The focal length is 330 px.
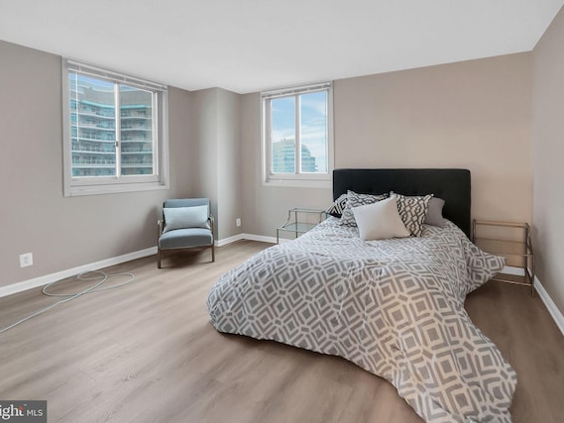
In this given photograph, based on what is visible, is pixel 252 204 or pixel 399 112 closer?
pixel 399 112

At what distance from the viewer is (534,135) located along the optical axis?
3222 millimetres

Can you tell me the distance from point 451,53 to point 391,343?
3127mm

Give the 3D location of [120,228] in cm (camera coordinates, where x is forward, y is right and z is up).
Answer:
(428, -206, -21)

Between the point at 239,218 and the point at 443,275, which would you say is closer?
the point at 443,275

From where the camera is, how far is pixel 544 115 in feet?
9.37

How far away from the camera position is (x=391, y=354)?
1.81 metres

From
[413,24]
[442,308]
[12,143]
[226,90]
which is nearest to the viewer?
[442,308]

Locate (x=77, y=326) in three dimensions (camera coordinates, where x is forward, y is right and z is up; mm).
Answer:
(2607, -1575, -889)

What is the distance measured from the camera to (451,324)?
1.71 m

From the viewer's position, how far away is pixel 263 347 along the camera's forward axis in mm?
2248

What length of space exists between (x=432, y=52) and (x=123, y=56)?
331 centimetres

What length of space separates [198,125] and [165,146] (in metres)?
0.65

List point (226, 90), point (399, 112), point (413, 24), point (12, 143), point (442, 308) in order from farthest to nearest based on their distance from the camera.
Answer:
point (226, 90) → point (399, 112) → point (12, 143) → point (413, 24) → point (442, 308)

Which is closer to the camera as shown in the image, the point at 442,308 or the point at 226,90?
the point at 442,308

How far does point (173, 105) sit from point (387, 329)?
432cm

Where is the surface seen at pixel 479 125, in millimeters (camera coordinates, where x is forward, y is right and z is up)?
(3575, 2203, 963)

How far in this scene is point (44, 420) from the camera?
5.35ft

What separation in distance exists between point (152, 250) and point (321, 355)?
11.0 ft

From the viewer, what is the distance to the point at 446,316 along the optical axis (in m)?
1.73

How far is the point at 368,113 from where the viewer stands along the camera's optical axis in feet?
13.9

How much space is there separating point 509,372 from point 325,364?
98 cm

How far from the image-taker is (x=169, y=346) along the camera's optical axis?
229cm
